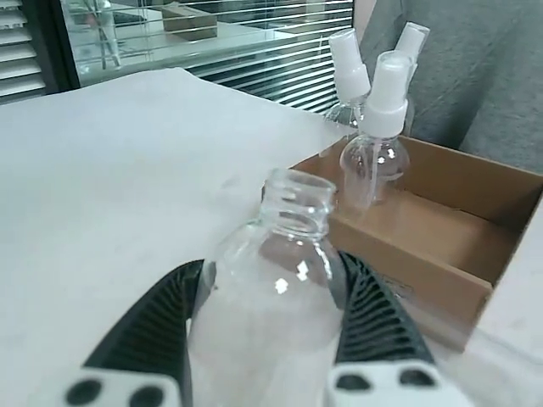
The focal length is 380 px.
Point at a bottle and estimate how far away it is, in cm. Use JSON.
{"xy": [374, 160], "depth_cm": 22.4}
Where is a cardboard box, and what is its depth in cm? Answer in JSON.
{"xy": [442, 241], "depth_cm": 30.2}
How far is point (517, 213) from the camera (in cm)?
30.5
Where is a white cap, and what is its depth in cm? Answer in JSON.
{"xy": [351, 78], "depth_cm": 25.7}
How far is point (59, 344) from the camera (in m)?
0.215
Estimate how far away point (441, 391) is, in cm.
7.3
